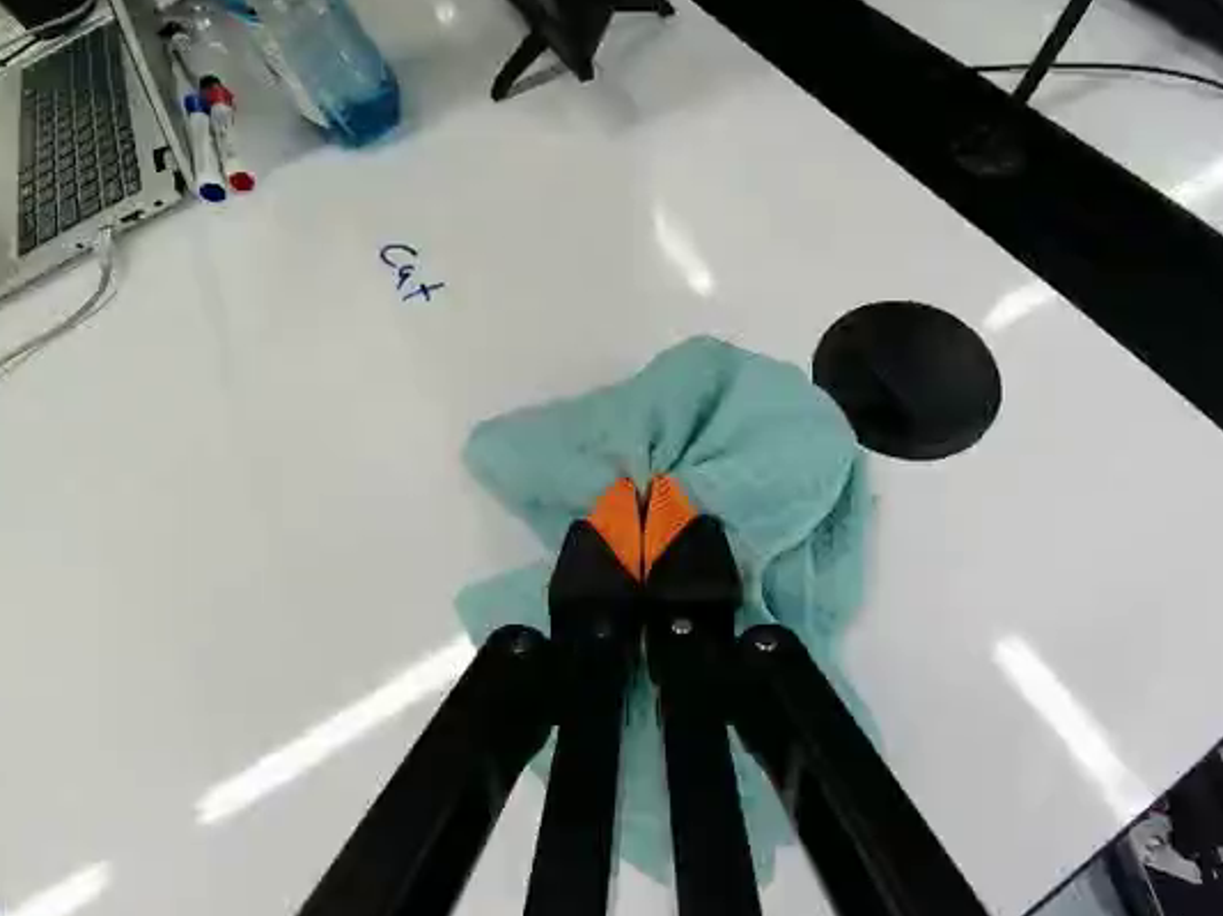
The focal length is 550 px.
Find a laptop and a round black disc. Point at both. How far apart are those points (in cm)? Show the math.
Laptop: pixel (69, 148), depth ≈ 42.3 cm
Round black disc: pixel (909, 382), depth ≈ 27.2 cm
Offset across the image ≈ 62.2 cm
Depth offset = 42.3 − 27.2 = 15.1 cm
Distance = √(offset across the image² + depth offset²) = √(62.2² + 15.1²) = 64.0 cm
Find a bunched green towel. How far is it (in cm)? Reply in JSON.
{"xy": [673, 423], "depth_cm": 20.7}
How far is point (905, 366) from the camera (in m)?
0.276
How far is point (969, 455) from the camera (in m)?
0.254
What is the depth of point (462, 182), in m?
0.374
